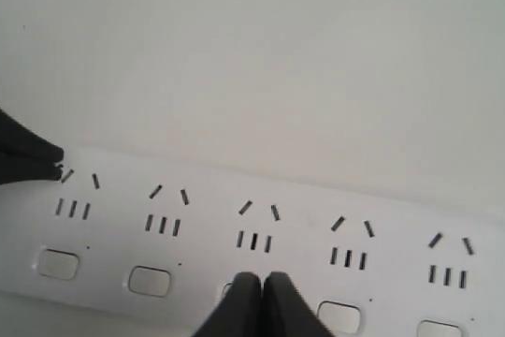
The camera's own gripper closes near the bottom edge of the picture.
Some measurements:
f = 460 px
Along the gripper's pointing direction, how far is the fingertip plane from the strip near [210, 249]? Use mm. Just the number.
89
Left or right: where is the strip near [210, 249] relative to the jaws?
left
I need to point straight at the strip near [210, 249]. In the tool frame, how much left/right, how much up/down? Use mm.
21 to the left / 21 down
